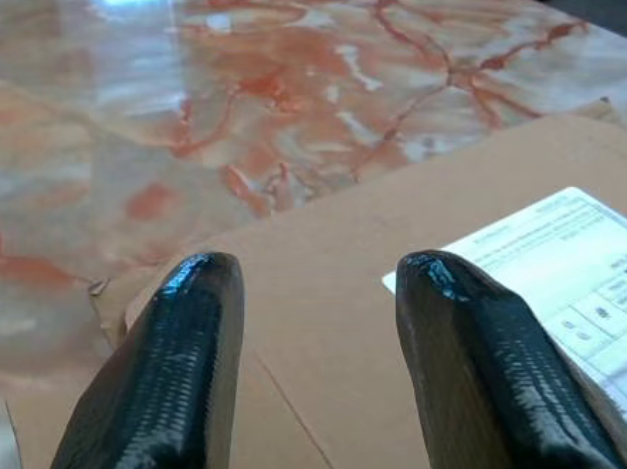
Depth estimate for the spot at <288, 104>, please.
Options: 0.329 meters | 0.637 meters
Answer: 0.329 meters
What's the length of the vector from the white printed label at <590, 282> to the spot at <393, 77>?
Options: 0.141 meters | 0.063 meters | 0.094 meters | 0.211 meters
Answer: 0.211 meters
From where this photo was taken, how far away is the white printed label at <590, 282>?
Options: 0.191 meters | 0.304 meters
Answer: 0.191 meters
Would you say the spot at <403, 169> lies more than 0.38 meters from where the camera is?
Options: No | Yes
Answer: No
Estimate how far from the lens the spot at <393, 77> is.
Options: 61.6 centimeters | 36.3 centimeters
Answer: 36.3 centimeters
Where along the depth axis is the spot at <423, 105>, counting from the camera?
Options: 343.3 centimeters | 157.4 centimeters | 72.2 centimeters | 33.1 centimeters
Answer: 33.1 centimeters
